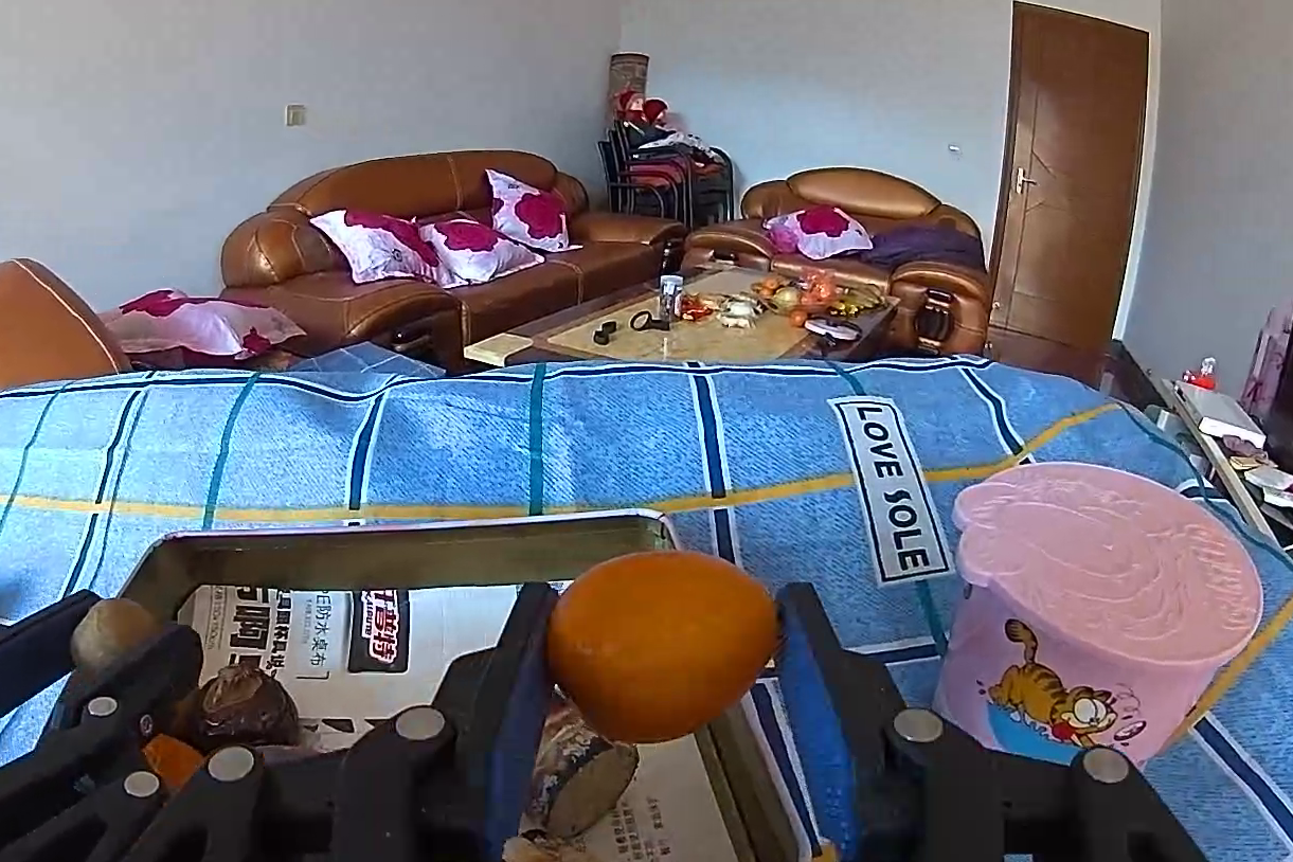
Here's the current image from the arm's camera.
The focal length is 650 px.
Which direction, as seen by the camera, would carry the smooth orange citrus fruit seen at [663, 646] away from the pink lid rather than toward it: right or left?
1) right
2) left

2) left

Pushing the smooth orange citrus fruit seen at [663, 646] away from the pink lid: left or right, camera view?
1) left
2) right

1) left

